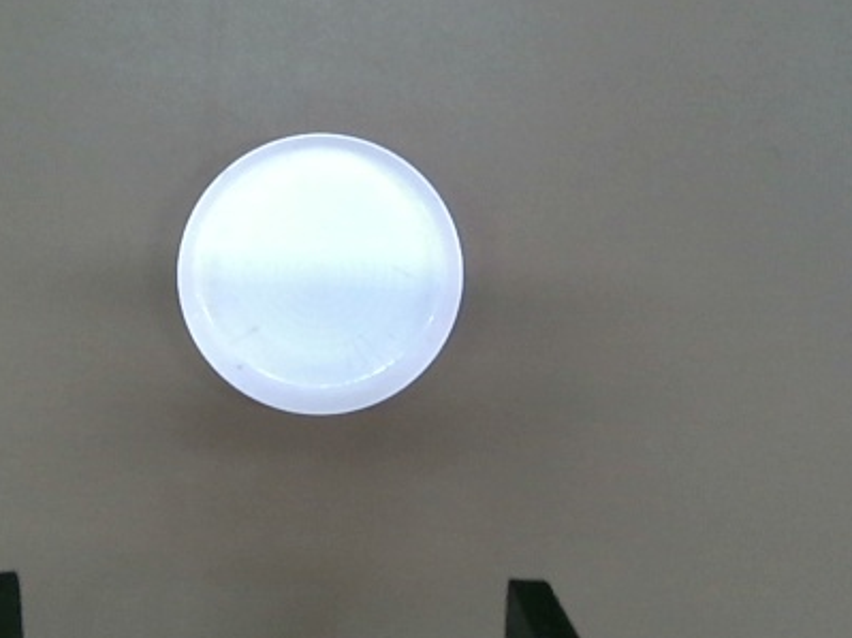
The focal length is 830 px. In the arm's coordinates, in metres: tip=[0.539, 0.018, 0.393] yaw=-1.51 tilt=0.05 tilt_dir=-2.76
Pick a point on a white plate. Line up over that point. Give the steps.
White plate: at (317, 257)
Spot straight below the gripper: (293, 290)
Error right in the image ≈ 0.015 m
Error up in the image ≈ 0.022 m
Image right, in the arm's axes = (cos(yaw), sin(yaw)) = (cos(-1.51), sin(-1.51)) = (0.061, -0.998)
Image up, in the arm's axes = (-sin(yaw), cos(yaw)) = (0.998, 0.061)
Move = error right × image right + error up × image up = 0.015 × (0.061, -0.998) + 0.022 × (0.998, 0.061) = (0.023, -0.014) m
Target = tip + move = (0.539, 0.018) + (0.023, -0.014) = (0.562, 0.004) m
Length of the move = √(0.023² + (-0.014)²) = 0.027 m
Lined up before the move (within 0.02 m)? 0.027 ≥ 0.02, so no
